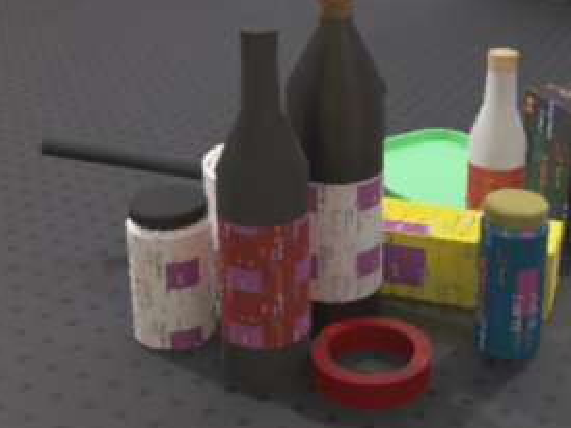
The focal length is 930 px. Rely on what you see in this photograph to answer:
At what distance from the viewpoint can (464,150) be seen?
128.5 cm

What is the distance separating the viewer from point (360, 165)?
0.799m

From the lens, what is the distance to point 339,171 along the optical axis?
796 millimetres

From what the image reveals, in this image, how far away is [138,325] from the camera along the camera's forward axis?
2.831 feet

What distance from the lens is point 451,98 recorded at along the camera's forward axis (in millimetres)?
1509

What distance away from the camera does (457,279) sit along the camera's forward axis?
90.2 centimetres

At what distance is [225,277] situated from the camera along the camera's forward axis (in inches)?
30.61

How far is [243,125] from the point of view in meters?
0.728

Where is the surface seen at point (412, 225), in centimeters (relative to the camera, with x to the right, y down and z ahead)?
(12.5, 1.2, 91.6)

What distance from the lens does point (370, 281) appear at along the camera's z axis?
856mm
